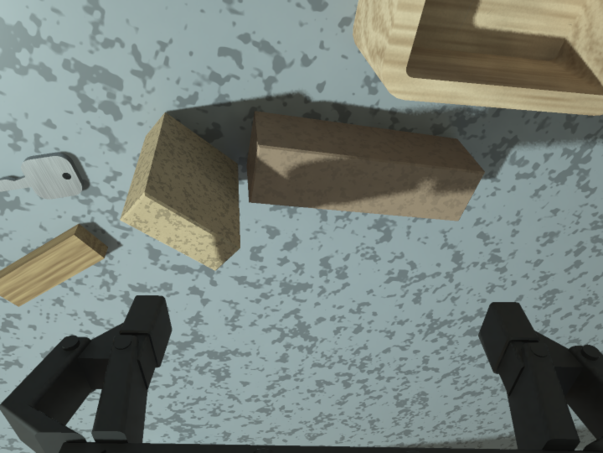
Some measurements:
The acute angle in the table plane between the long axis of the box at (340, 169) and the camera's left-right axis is 12°.
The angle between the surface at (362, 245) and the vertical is 90°.
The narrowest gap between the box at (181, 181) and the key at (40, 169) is 0.04 metres.
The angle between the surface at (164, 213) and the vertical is 89°.
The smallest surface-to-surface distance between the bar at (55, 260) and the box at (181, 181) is 0.07 metres.
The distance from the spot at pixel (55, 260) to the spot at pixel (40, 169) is 0.05 metres.
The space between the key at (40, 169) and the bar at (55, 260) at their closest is 0.02 metres.
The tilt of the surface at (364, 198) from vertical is 90°.
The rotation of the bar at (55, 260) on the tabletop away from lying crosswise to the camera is 29°.
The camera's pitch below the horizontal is 50°.
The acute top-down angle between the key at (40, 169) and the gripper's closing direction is 7°.
